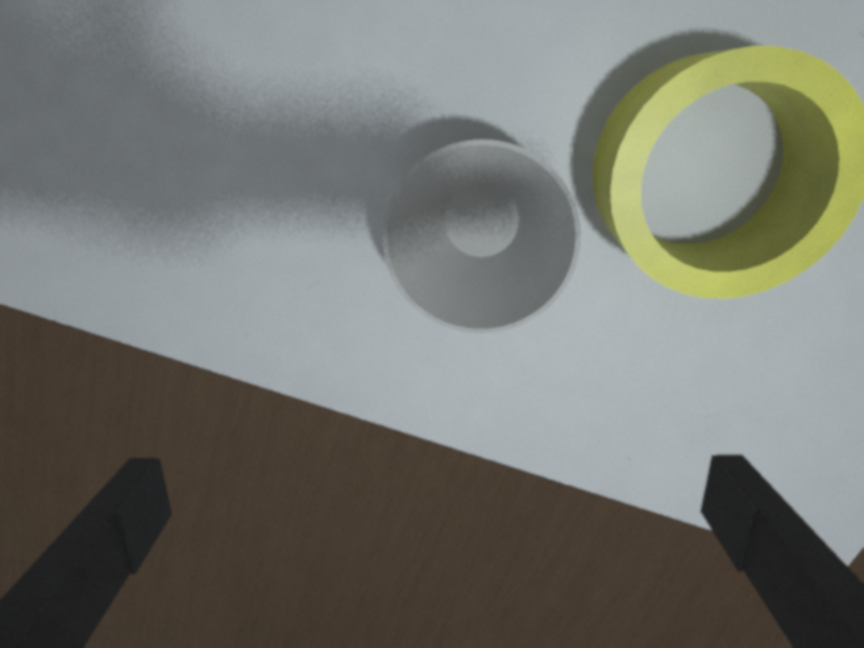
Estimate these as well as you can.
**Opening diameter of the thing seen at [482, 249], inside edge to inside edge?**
About 82 millimeters

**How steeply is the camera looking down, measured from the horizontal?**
About 67 degrees

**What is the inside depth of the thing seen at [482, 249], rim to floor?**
About 44 millimeters

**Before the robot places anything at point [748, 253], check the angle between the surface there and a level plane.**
About 90 degrees

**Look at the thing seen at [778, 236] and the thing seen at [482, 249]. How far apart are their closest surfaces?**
About 13 millimeters

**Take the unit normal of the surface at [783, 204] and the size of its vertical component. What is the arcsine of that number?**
About 0 degrees

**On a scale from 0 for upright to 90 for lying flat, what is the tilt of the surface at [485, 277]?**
About 28 degrees

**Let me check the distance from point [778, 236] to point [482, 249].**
About 134 millimeters

